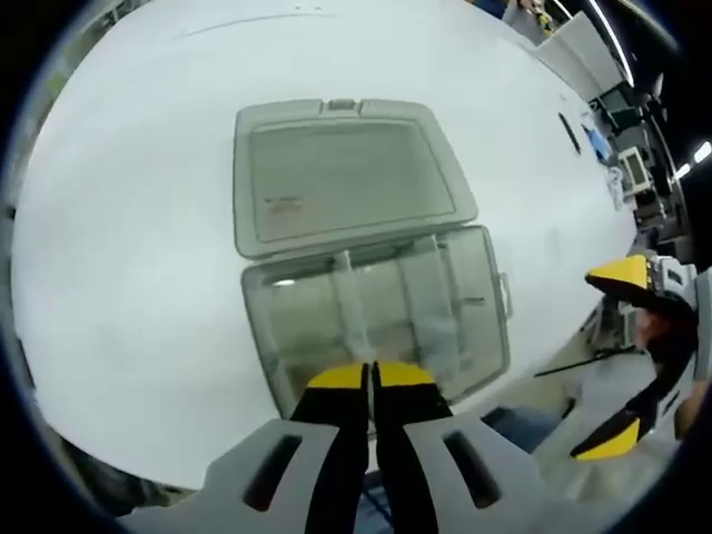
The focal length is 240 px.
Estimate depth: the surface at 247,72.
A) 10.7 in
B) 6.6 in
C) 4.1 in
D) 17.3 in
B
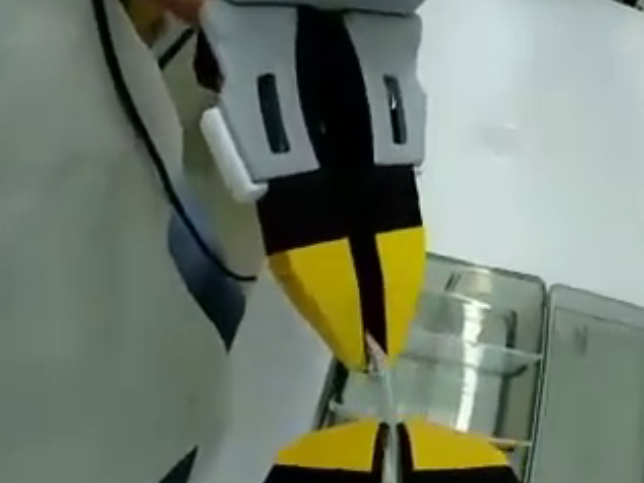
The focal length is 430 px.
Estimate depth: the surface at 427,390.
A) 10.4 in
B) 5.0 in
A
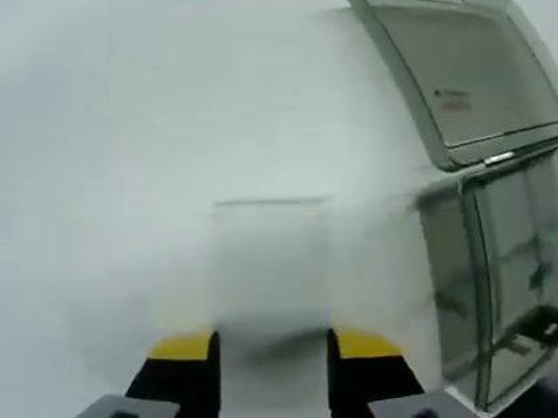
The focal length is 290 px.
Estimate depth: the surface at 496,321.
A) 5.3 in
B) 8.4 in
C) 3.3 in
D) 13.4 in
A
